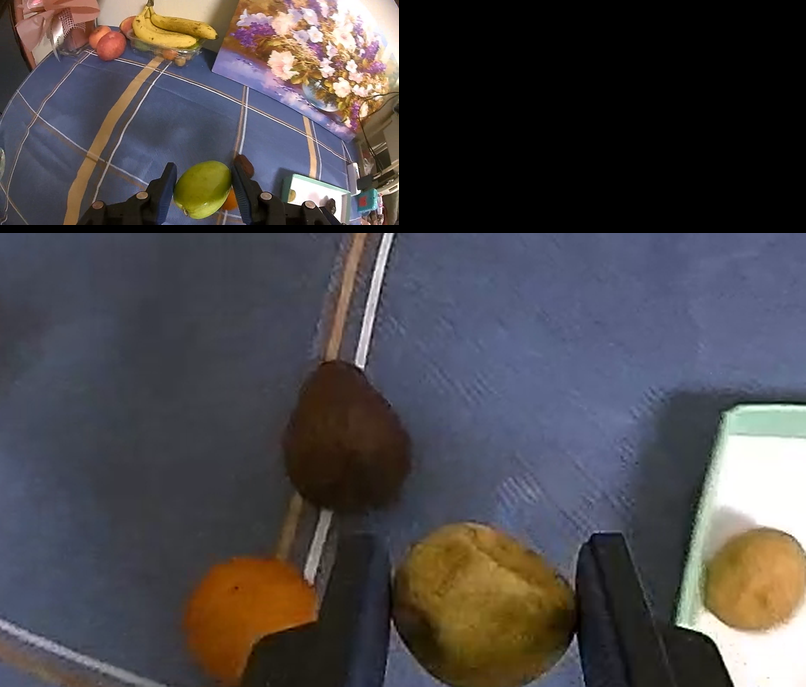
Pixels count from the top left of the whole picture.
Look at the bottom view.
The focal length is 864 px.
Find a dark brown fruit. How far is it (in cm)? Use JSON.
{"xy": [346, 438], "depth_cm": 22.3}
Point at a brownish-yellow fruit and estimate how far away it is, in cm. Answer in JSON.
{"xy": [486, 607], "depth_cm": 11.1}
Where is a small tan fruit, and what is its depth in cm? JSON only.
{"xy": [754, 578], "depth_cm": 19.0}
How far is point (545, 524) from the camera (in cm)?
22.6
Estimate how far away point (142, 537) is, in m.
0.242
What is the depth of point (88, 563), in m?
0.239
